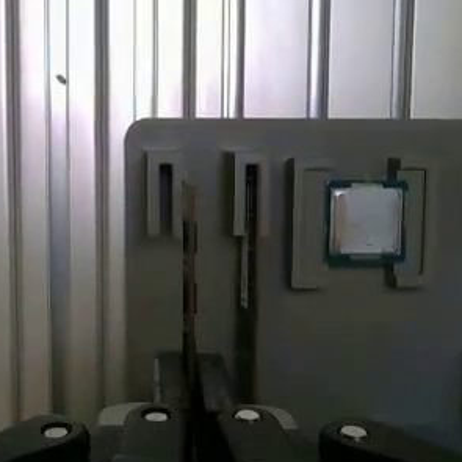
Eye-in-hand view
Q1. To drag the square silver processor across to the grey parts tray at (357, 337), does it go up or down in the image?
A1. down

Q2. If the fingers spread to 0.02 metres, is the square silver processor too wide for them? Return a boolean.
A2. true

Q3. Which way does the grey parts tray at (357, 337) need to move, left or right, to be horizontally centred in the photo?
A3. left

